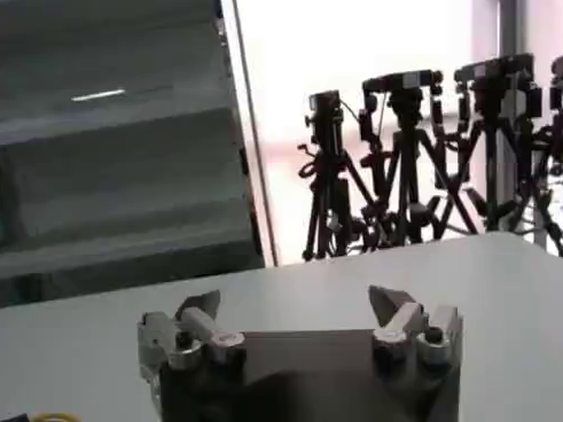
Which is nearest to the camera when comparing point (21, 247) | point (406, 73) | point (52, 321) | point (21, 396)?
point (21, 396)

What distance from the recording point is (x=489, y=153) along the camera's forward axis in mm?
1194

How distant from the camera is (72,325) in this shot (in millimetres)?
505

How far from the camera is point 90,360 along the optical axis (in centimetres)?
41.3

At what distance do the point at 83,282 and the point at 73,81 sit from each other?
728 millimetres

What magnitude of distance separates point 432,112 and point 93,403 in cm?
123.6

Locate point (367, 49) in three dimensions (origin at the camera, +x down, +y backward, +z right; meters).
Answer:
(-0.630, -1.489, 0.337)

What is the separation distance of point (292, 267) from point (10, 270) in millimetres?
937

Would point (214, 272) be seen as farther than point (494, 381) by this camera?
Yes

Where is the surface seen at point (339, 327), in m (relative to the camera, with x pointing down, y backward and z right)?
(0.123, -0.400, 0.062)

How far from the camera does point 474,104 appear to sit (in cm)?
120.6

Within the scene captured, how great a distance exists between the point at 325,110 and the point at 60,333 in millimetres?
844

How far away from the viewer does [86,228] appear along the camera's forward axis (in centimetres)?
134.6

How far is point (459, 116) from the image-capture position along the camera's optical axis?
1.362 metres

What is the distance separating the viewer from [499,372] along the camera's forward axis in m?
0.300

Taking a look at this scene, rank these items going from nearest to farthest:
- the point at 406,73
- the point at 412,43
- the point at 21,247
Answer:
the point at 406,73, the point at 21,247, the point at 412,43

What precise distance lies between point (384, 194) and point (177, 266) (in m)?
0.798

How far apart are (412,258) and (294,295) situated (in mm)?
182

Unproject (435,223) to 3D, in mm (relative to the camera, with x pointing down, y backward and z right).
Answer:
(40, -1263, 516)

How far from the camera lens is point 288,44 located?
4.642 feet

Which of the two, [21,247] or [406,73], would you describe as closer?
[406,73]

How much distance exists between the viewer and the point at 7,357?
451mm

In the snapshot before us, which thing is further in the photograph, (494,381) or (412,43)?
(412,43)
